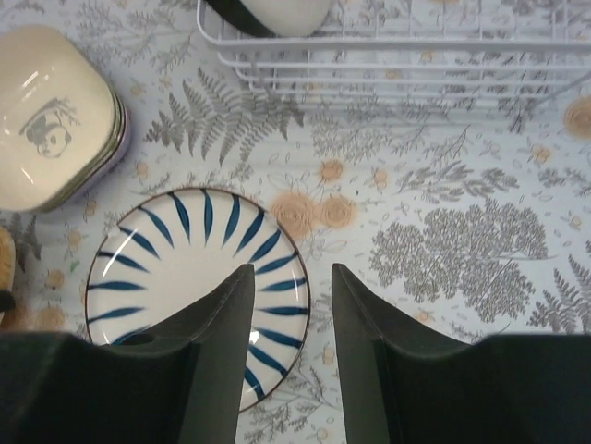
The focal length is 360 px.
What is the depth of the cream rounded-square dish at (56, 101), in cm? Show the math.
Real size ≈ 14.2 cm
Edges: (58, 31), (58, 195)
Size in the image = 195 − 31 = 164 px
Distance from the camera = focal length × real size / size in the image = 360 × 14.2 / 164 = 31.2 cm
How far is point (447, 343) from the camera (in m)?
0.074
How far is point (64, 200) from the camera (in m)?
0.310
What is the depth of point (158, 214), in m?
0.336
